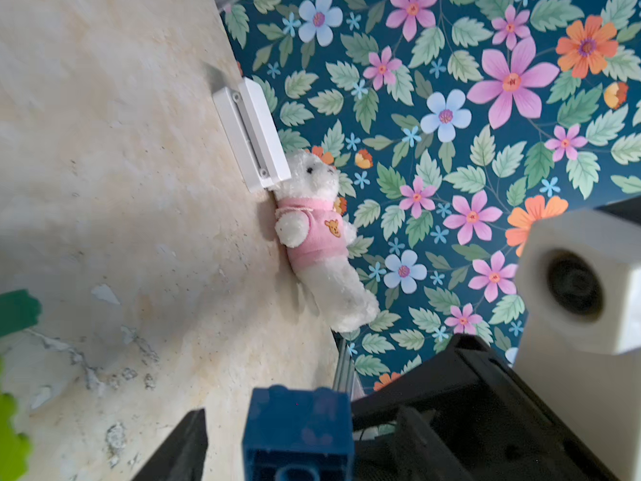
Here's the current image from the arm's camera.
Question: Looking at this photo, what's the depth of the spot at pixel 258,137?
1) 0.246 metres
2) 0.464 metres
Answer: 2)

Question: What is the depth value of the spot at pixel 482,62?
1) 0.605 metres
2) 0.304 metres
Answer: 1)

Question: Determine whether the spot at pixel 589,186 or the spot at pixel 281,321 is closer to the camera.
1) the spot at pixel 589,186
2) the spot at pixel 281,321
Answer: 2)

